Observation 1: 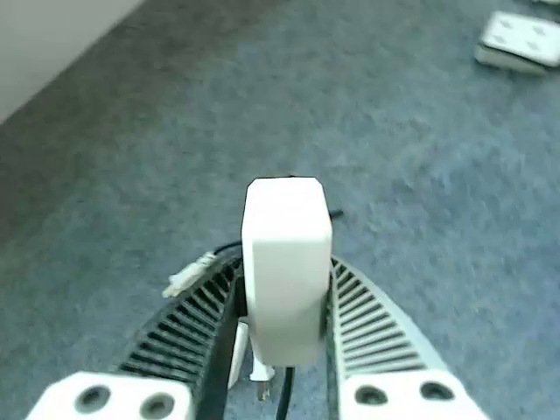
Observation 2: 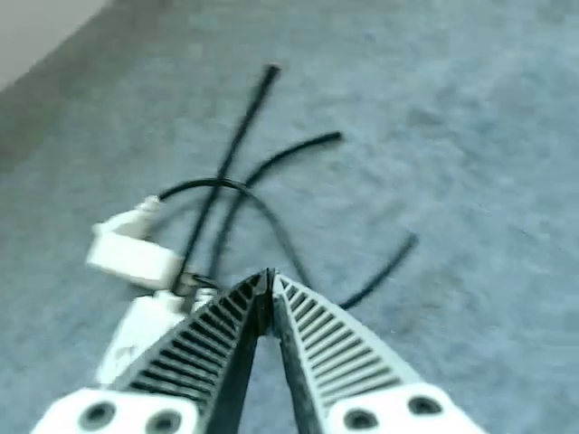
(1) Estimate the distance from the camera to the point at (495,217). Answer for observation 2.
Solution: 172 mm
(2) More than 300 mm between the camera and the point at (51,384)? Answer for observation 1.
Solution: yes
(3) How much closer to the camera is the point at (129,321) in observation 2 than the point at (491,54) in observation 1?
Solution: 78 mm
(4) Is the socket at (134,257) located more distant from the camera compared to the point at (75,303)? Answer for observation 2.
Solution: no
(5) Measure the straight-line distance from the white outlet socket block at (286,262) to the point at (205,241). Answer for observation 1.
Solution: 236 mm
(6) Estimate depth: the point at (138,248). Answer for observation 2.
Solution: 217 mm
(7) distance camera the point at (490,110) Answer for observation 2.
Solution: 191 mm
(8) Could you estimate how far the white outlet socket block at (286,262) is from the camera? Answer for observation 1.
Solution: 108 mm
